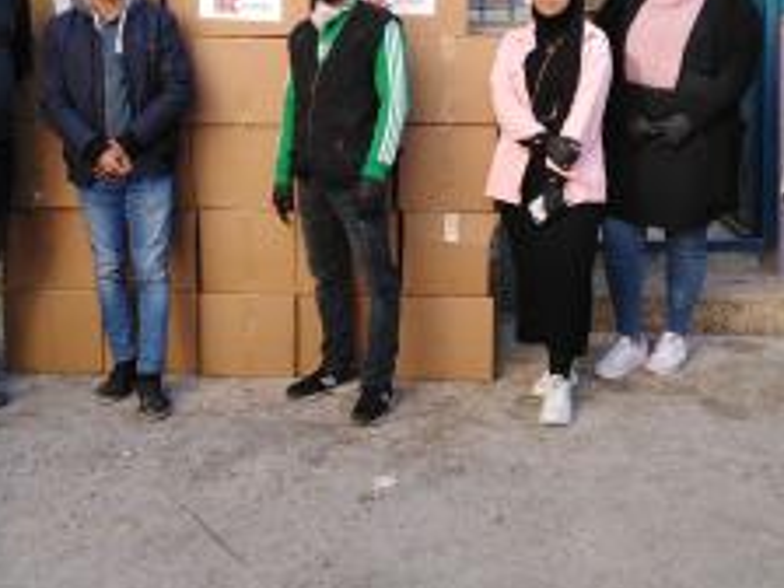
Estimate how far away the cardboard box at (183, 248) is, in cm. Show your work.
Opposite edges: (185, 207), (185, 291)
True span ≈ 32.9 cm
Span in pixels = 291 - 207 = 84 px
Focal length ≈ 1200 px
Depth = focal length × true span / span in pixels = 1200 × 32.9 / 84 = 470.0 cm
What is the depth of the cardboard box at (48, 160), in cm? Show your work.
Opposite edges: (39, 121), (39, 208)
True span ≈ 33.6 cm
Span in pixels = 208 - 121 = 87 px
Depth = focal length × true span / span in pixels = 1200 × 33.6 / 87 = 463.4 cm
